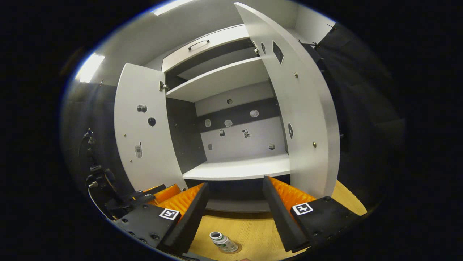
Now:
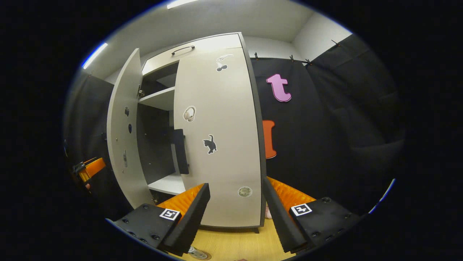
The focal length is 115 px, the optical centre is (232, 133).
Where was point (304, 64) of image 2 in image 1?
[313, 47]
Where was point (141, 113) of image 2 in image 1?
[170, 105]
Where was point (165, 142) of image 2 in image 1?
[195, 132]
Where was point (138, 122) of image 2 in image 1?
[169, 114]
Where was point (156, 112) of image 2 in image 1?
[185, 103]
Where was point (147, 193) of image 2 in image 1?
[180, 182]
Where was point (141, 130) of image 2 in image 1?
[171, 121]
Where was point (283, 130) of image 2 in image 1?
hidden
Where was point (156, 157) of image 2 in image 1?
[188, 146]
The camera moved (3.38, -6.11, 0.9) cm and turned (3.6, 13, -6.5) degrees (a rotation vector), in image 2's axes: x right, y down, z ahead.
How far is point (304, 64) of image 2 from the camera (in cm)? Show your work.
In image 1: (313, 47)
Lens distortion: too large to triangulate
Estimated depth ≈ 82.0 cm
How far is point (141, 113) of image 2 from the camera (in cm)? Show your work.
In image 1: (170, 105)
Lens distortion: too large to triangulate
Estimated depth ≈ 42.7 cm
